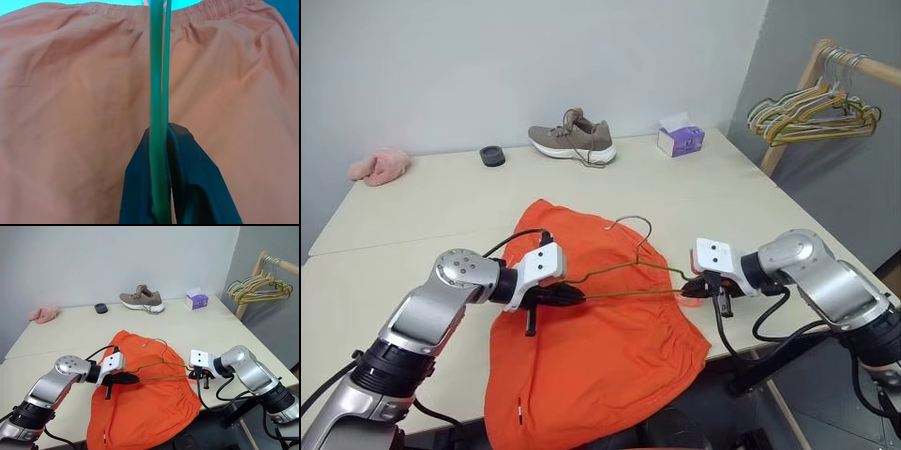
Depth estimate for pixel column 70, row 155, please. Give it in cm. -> approx. 14.6 cm
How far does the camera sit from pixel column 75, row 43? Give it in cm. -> approx. 16.6 cm
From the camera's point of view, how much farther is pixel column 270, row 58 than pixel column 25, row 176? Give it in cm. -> approx. 3.2 cm
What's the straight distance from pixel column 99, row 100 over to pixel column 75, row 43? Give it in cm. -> approx. 5.8 cm
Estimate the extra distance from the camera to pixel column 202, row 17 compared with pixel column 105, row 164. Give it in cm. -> approx. 5.0 cm
